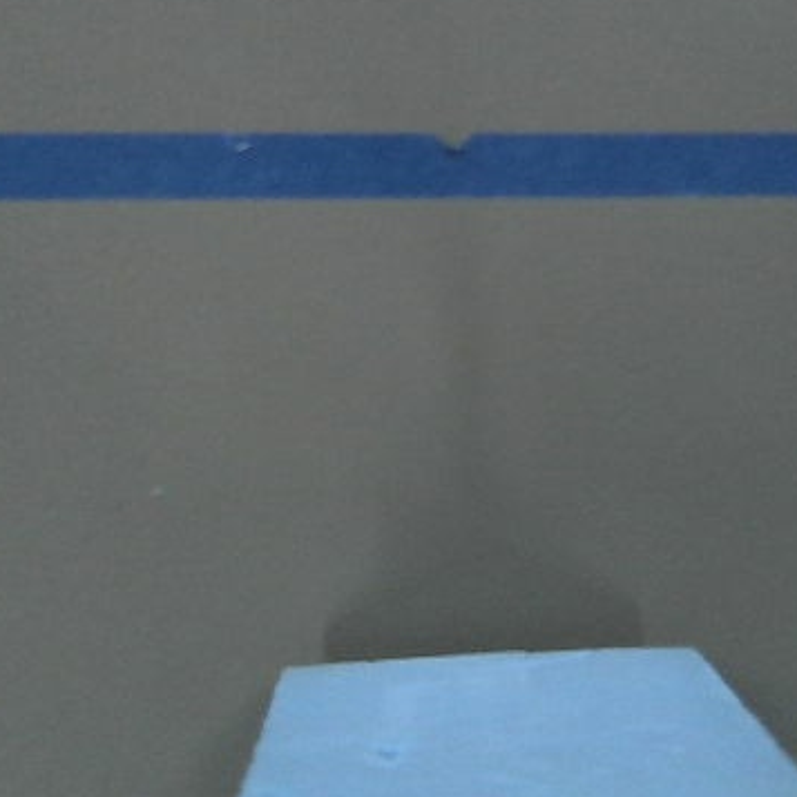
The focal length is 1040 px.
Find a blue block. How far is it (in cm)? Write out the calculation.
Location: (572, 764)
Edges: (253, 763), (791, 763)
Size in pixels = 791 - 253 = 538 px
Physical size ≈ 6.3 cm
Depth = focal length · physical size / size in pixels = 1040 · 6.3 / 538 = 12.2 cm
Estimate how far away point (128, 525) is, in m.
0.162
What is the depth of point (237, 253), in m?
0.162
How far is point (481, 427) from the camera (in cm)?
16.5
